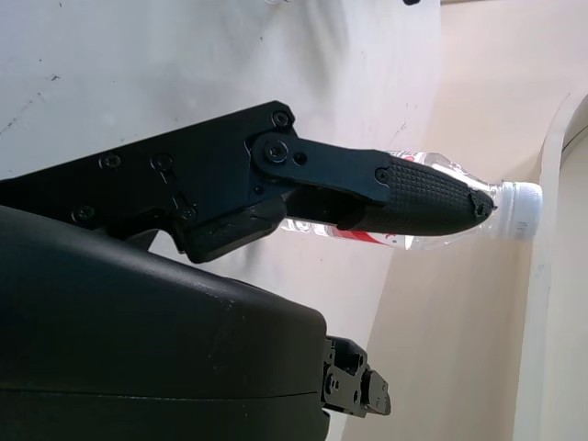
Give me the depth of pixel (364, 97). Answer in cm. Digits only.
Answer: 37.5
